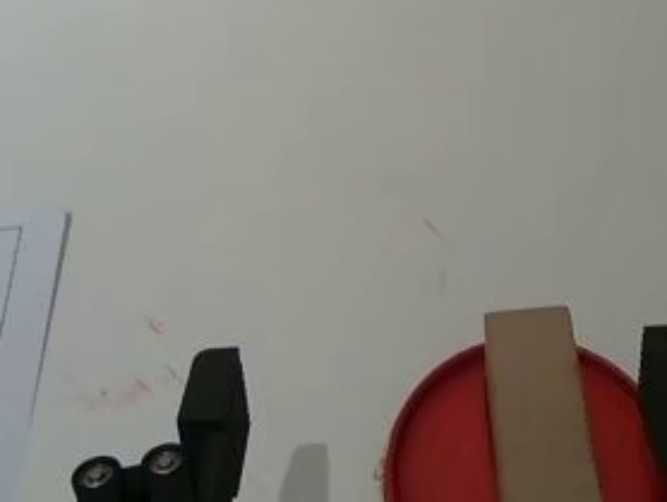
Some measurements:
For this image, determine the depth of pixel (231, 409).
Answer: 16.7 cm
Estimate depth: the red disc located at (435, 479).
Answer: 22.3 cm
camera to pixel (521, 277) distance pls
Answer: 25.6 cm
